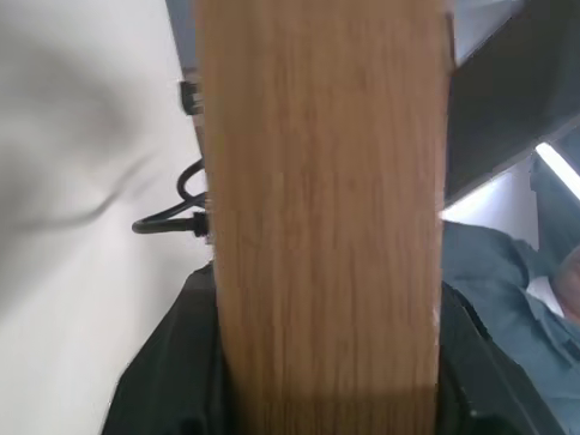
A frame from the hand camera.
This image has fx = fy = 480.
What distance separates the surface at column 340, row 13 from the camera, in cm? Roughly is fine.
Its depth is about 6cm.
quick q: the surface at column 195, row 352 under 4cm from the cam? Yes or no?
no
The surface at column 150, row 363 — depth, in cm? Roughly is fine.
6cm or so.
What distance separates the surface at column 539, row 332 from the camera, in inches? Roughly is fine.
About 36in.
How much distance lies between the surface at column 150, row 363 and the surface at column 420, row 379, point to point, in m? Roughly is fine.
Around 0.04m, point to point.
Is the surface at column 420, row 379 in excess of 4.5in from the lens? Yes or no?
no
